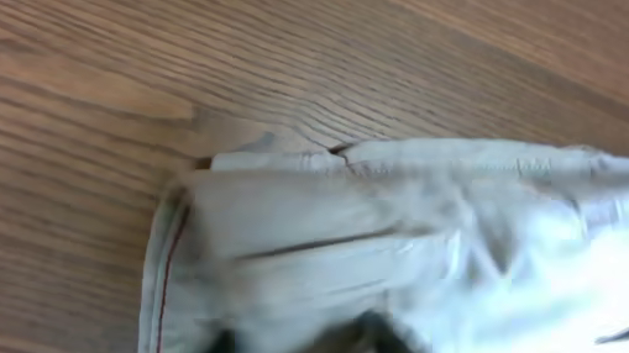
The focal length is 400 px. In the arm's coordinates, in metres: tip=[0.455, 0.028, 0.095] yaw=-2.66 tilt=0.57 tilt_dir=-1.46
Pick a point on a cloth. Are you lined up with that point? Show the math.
Cloth: at (515, 245)
Going straight down, the gripper lands at: (268, 273)
Error right in the image ≈ 0.126 m
Error up in the image ≈ 0.012 m
Image right, in the arm's axes = (cos(yaw), sin(yaw)) = (cos(-2.66), sin(-2.66)) = (-0.886, -0.463)
Image up, in the arm's axes = (-sin(yaw), cos(yaw)) = (0.463, -0.886)
Move = error right × image right + error up × image up = 0.126 × (-0.886, -0.463) + 0.012 × (0.463, -0.886) = (-0.106, -0.069) m
New position = tip + move = (0.455, 0.028) + (-0.106, -0.069) = (0.349, -0.041) m
Length of the move = √((-0.106)² + (-0.069)²) = 0.126 m
Lined up (within 0.02 m)? 0.126 ≥ 0.02, so no
